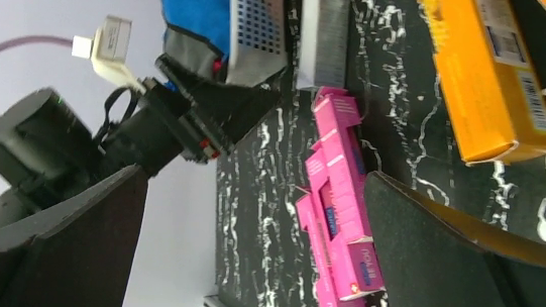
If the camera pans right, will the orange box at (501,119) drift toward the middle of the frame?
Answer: yes
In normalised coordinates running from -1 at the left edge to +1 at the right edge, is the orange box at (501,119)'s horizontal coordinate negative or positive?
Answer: positive
